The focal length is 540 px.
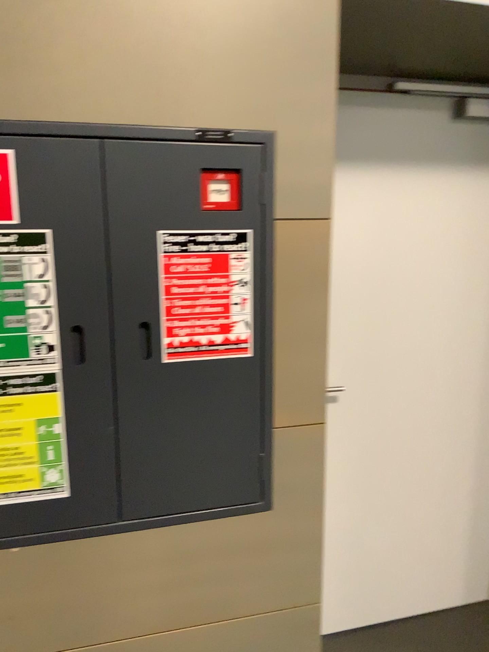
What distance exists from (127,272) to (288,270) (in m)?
0.37

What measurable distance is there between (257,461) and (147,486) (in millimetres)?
270

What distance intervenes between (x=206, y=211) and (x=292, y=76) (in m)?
0.35

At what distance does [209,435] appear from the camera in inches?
50.8

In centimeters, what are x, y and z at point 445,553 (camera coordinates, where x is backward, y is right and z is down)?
(-217, 81, 94)

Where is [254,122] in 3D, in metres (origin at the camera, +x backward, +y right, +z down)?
(-1.17, 0.02, -0.42)

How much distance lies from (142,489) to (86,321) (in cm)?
42

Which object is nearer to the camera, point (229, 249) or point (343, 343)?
point (229, 249)

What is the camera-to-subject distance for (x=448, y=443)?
6.88 ft

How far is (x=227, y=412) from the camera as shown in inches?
50.7

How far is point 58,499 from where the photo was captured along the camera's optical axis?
48.2 inches

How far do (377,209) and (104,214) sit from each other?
3.40 ft

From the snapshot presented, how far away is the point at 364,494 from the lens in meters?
2.04

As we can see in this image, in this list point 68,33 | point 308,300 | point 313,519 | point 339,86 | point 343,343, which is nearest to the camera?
point 68,33

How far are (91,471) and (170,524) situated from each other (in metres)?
0.24

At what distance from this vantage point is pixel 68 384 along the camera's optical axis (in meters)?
1.18

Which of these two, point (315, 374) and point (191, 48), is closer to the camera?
point (191, 48)

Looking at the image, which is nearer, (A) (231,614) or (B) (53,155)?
(B) (53,155)

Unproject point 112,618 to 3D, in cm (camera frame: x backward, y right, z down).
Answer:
(-131, -32, 73)

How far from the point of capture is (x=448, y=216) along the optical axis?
1.91 meters

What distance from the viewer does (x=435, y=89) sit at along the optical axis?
1.79m

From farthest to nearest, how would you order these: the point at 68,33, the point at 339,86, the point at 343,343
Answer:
1. the point at 343,343
2. the point at 339,86
3. the point at 68,33

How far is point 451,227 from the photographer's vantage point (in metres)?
1.91
